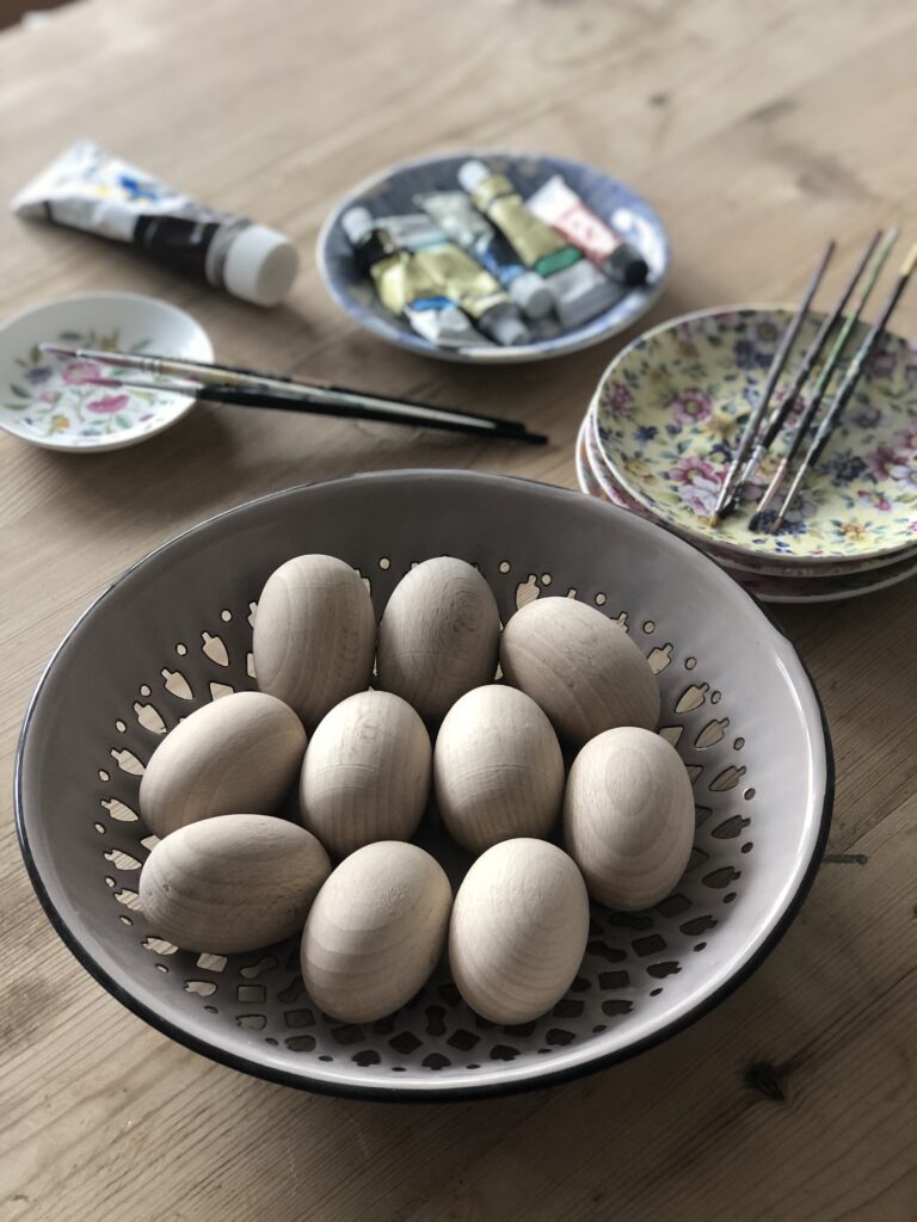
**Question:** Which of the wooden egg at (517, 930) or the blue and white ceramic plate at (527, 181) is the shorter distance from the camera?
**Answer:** the wooden egg

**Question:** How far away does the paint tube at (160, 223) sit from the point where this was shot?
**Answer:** 84.9 centimetres

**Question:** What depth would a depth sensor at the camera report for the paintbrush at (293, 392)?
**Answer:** 77.4 centimetres

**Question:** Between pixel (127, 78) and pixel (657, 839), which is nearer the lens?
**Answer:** pixel (657, 839)

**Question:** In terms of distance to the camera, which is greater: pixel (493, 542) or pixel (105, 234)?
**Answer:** pixel (105, 234)

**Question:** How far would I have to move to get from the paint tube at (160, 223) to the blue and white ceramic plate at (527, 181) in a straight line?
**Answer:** 18.4 centimetres

